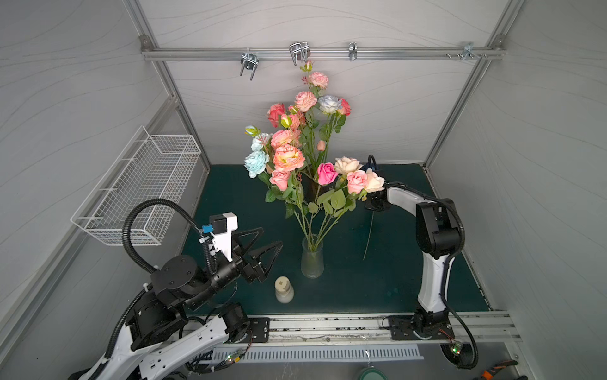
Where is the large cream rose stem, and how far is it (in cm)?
(375, 184), 61.7 cm
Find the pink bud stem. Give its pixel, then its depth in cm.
(321, 146), 90.3 cm
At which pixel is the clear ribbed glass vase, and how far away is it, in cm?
(312, 266), 88.7 cm
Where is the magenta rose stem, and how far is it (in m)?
(327, 173), 0.583 m
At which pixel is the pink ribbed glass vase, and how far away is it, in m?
(316, 190), 0.637 m
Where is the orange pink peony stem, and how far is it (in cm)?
(287, 158), 55.9 cm
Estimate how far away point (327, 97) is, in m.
0.791
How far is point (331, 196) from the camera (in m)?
0.644
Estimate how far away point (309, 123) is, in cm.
83.4
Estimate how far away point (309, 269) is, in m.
0.877
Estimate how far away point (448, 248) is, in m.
0.578
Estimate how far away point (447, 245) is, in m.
0.569
